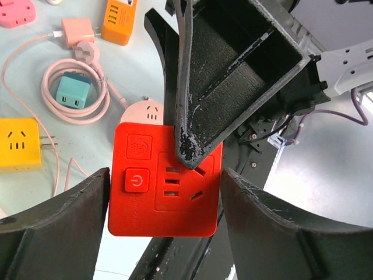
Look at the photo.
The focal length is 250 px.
<question>Distance from the jaw tips to the orange cube seen at (120, 20) along the approach axis, in centimetres? Number only.</question>
<answer>34.4</answer>
<question>Lateral shift needed to align the end effector with the yellow cube seen at (11, 144), in centimetres? Number only. Positive means right.</question>
<answer>-18.2</answer>
<question>Where is the red cube seen at (152, 216) left-right relative to the gripper fingers, and how far, in centimetres? Number only. Count right as positive.</question>
<answer>-0.6</answer>
<question>In the direction the gripper is pointing, how far off is the teal cube seen at (72, 94), in centimetres? Number only.</question>
<answer>20.2</answer>
